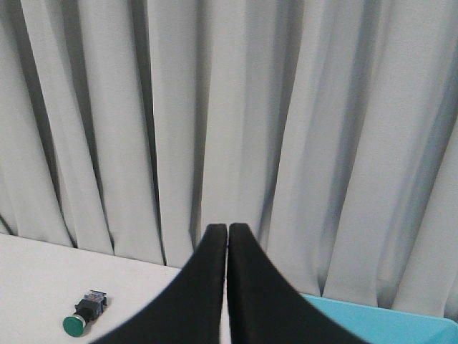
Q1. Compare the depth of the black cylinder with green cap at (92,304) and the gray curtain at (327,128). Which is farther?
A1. Of the black cylinder with green cap at (92,304) and the gray curtain at (327,128), the one with the larger depth is the black cylinder with green cap.

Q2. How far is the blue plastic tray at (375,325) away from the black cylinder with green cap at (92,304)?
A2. The estimated distance from the black cylinder with green cap at (92,304) to the blue plastic tray at (375,325) is 18 inches.

